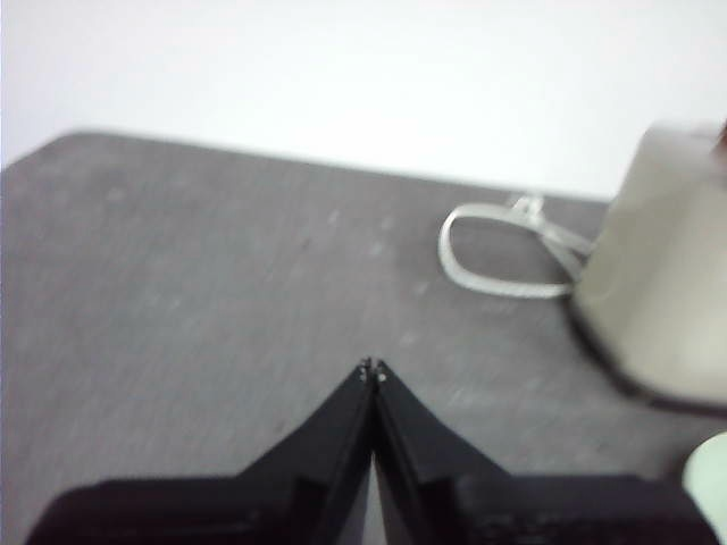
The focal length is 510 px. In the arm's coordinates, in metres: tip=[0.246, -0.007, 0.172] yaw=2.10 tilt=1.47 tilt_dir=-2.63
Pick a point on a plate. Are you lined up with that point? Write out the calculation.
Plate: pixel (710, 483)
Going straight down, the gripper lands: below the image
Gap right in the image ≈ 0.248 m
Gap up in the image ≈ 0.132 m
Image right, in the arm's axes = (cos(yaw), sin(yaw)) = (cos(2.10), sin(2.10)) = (-0.505, 0.863)
Image up, in the arm's axes = (-sin(yaw), cos(yaw)) = (-0.863, -0.505)
Move = gap right × image right + gap up × image up = 0.248 × (-0.505, 0.863) + 0.132 × (-0.863, -0.505) = (-0.239, 0.147) m
Target = tip + move = (0.246, -0.007) + (-0.239, 0.147) = (0.007, 0.140) m
Length of the move = √((-0.239)² + 0.147²) = 0.281 m
Lined up (within 0.02 m)? 0.281 ≥ 0.02, so no
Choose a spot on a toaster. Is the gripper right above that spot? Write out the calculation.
Toaster: pixel (659, 274)
Going straight down, the gripper lands: below the image
Gap right in the image ≈ 0.217 m
Gap up in the image ≈ 0.225 m
Image right, in the arm's axes = (cos(yaw), sin(yaw)) = (cos(2.10), sin(2.10)) = (-0.505, 0.863)
Image up, in the arm's axes = (-sin(yaw), cos(yaw)) = (-0.863, -0.505)
Move = gap right × image right + gap up × image up = 0.217 × (-0.505, 0.863) + 0.225 × (-0.863, -0.505) = (-0.304, 0.074) m
Target = tip + move = (0.246, -0.007) + (-0.304, 0.074) = (-0.058, 0.067) m
Length of the move = √((-0.304)² + 0.074²) = 0.313 m
Lined up (within 0.02 m)? 0.313 ≥ 0.02, so no
